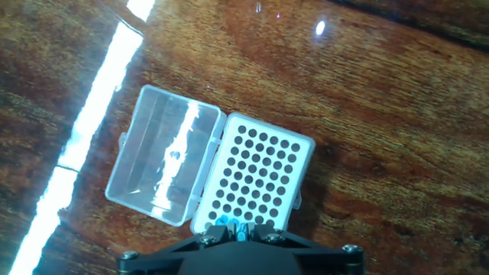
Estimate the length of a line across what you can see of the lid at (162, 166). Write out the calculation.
True size ≈ 13.2 cm
Endpoints: (146, 213), (186, 98)
Size in the image = √((186 − 146)² + (213 − 98)²) = 122 px
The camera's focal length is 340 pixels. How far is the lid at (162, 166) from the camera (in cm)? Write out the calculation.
Depth = focal length × true size / size in the image = 340 × 13.2 / 122 = 36.8 cm
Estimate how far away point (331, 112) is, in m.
0.373
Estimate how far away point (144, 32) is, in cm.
38.6
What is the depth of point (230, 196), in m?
0.317
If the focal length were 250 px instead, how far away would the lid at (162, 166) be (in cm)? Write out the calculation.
Depth = focal length × true size / size in the image = 250 × 13.2 / 122 = 27.0 cm
